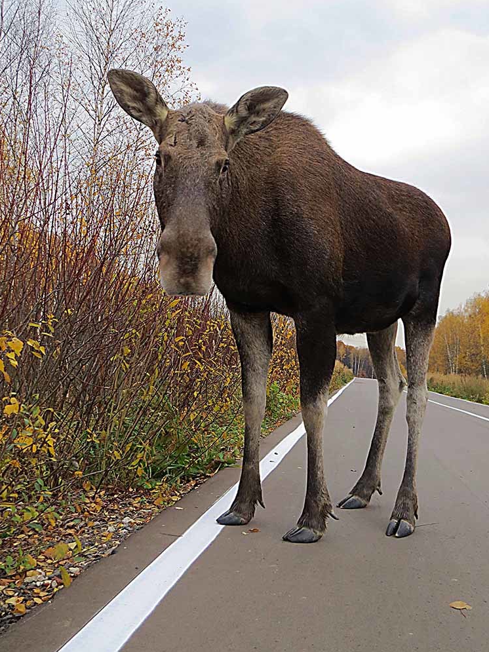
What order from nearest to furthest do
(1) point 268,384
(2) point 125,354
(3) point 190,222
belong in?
(3) point 190,222, (2) point 125,354, (1) point 268,384

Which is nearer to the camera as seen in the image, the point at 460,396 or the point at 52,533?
the point at 52,533

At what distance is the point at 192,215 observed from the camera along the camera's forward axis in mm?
3662

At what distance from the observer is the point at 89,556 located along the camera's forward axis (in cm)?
398

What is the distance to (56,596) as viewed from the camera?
10.8 feet

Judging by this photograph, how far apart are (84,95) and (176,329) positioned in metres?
2.17

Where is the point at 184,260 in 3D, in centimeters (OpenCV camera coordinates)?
(-30, -33, 355)

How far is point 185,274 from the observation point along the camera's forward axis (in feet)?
11.7

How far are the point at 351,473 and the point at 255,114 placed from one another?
4014mm

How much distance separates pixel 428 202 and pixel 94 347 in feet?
9.96

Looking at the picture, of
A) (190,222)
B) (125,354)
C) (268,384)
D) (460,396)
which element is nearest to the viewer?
(190,222)

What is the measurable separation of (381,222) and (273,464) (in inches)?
122

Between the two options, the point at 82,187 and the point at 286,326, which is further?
the point at 286,326

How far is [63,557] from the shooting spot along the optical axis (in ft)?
11.8

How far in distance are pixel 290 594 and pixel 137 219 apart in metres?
3.02

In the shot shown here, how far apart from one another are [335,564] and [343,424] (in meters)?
8.69

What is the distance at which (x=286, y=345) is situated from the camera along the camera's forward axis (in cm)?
1617

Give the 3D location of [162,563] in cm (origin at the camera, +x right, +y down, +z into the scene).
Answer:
(-45, 130, 382)

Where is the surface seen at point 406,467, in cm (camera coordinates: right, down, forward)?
(120, 105, 520)

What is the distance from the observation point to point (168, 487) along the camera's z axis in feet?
18.5

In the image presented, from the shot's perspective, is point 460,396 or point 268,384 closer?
point 268,384

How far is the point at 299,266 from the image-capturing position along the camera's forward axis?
433cm

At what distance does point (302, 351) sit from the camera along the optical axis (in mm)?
4477
